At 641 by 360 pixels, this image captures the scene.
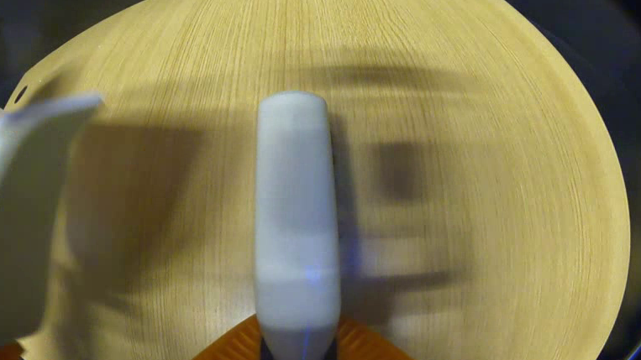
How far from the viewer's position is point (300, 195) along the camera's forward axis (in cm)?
11.3

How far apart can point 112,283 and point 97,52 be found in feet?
0.952

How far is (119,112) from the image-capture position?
0.160 meters

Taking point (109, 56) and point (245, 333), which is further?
point (109, 56)

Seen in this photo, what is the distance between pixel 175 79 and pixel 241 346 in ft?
0.644

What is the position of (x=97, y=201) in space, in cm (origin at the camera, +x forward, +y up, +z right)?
(13.8, -1.4, -15.3)

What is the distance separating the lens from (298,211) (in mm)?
111

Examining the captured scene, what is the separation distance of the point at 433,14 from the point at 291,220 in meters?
0.224

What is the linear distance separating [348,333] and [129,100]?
0.747ft

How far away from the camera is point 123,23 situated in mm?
212

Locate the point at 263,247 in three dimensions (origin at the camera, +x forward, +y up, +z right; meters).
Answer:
(0.107, -0.032, -0.024)

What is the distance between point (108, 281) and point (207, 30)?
23.3 cm

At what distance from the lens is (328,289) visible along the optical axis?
101 mm

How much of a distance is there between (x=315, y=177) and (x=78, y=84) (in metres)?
0.283

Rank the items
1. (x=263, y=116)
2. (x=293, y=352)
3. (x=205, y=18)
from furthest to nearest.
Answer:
(x=205, y=18), (x=263, y=116), (x=293, y=352)

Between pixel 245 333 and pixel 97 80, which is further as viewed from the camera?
pixel 97 80

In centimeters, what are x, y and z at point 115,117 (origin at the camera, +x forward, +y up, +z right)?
(15.9, 6.0, -15.6)

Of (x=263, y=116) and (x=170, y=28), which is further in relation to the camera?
(x=170, y=28)

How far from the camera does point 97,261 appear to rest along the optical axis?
126 millimetres

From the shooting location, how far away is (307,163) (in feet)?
0.388

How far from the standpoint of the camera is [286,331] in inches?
3.65

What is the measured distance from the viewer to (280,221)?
11.0 centimetres

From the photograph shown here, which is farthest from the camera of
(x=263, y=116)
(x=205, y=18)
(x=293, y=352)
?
(x=205, y=18)
